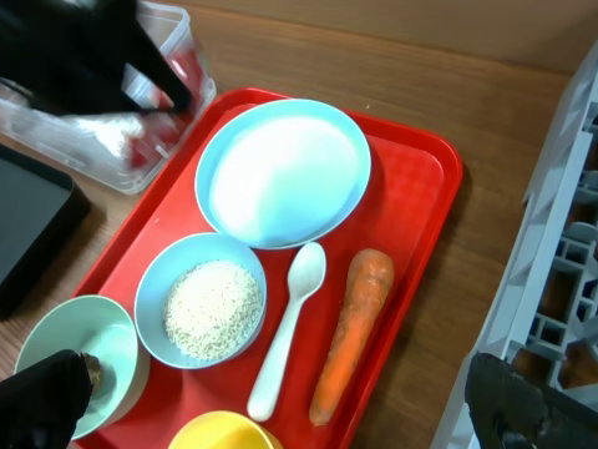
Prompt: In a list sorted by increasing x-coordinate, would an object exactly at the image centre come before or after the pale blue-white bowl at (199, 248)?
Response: After

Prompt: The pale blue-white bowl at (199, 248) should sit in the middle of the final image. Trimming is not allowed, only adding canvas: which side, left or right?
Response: Left

